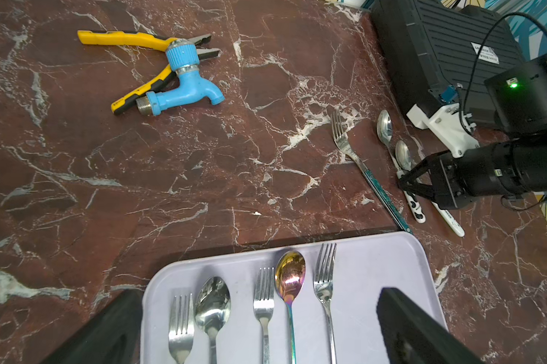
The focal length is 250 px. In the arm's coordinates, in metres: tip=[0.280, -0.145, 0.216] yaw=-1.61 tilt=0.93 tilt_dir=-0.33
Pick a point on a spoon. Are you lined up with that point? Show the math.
Spoon: at (214, 296)
Where the gripper would land, going straight down: (191, 282)
Error right in the picture ≈ 0.020 m
Error up in the picture ≈ -0.011 m
Picture right, in the arm's axes = (cos(yaw), sin(yaw)) = (cos(-1.61), sin(-1.61)) = (-0.039, -0.999)
Picture up, in the arm's axes = (-sin(yaw), cos(yaw)) = (0.999, -0.039)
Move = error right · picture right + error up · picture up = 0.020 · (-0.039, -0.999) + (-0.011) · (0.999, -0.039) = (-0.012, -0.020) m
Goal = tip + move = (0.280, -0.145) + (-0.012, -0.020) = (0.268, -0.165) m
Length of the move = √((-0.012)² + (-0.020)²) = 0.023 m
Lined up (within 0.02 m)? 0.023 ≥ 0.02, so no
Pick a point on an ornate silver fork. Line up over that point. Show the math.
Ornate silver fork: at (263, 304)
Where the gripper would land, going straight down: (191, 282)
Error right in the picture ≈ 0.082 m
Error up in the picture ≈ -0.022 m
Picture right, in the arm's axes = (cos(yaw), sin(yaw)) = (cos(-1.61), sin(-1.61)) = (-0.039, -0.999)
Picture up, in the arm's axes = (-sin(yaw), cos(yaw)) = (0.999, -0.039)
Move = error right · picture right + error up · picture up = 0.082 · (-0.039, -0.999) + (-0.022) · (0.999, -0.039) = (-0.025, -0.081) m
Goal = tip + move = (0.280, -0.145) + (-0.025, -0.081) = (0.255, -0.226) m
Length of the move = √((-0.025)² + (-0.081)²) = 0.085 m
Already lined up (within 0.02 m)? 0.085 ≥ 0.02, so no
